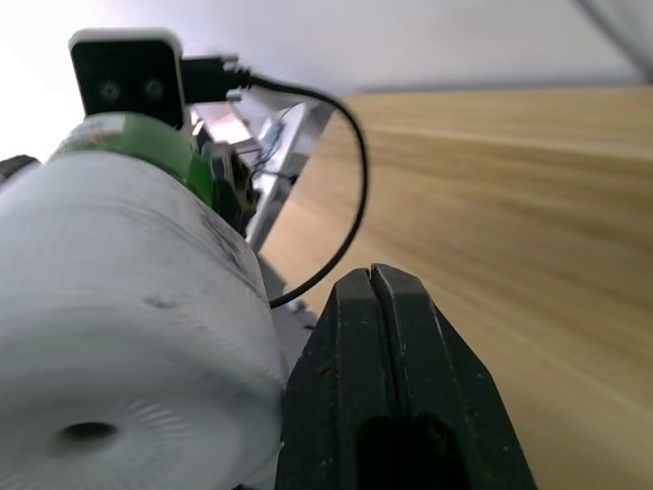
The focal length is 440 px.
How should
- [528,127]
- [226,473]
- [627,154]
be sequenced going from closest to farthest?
[226,473] → [627,154] → [528,127]

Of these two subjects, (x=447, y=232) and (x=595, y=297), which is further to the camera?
(x=447, y=232)

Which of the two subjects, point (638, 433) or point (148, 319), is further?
point (638, 433)

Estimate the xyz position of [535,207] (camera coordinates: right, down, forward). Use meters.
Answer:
(0.161, -0.029, 0.330)

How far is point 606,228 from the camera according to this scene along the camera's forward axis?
0.914 ft

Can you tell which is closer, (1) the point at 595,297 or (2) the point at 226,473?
(2) the point at 226,473

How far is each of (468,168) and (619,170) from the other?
0.459ft

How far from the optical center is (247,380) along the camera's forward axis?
0.07 meters

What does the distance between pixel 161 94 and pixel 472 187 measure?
0.29 metres

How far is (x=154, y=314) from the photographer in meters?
0.07

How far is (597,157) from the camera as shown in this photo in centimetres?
30.2

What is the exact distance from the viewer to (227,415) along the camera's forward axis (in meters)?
0.07

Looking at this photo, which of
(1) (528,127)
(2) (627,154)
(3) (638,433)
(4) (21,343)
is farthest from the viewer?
(1) (528,127)

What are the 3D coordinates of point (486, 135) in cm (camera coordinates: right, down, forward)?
(15.1, -10.3, 40.4)

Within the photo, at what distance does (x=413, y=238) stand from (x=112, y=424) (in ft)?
1.26

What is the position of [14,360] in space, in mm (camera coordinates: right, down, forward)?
(-44, 16, 62)

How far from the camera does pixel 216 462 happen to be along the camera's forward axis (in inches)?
3.32

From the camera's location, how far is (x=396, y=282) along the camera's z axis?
81 millimetres

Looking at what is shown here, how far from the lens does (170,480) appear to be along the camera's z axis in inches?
3.39

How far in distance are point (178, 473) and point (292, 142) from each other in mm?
871

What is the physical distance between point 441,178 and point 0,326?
41.3cm

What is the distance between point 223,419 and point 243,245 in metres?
0.05

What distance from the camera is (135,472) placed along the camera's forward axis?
83mm
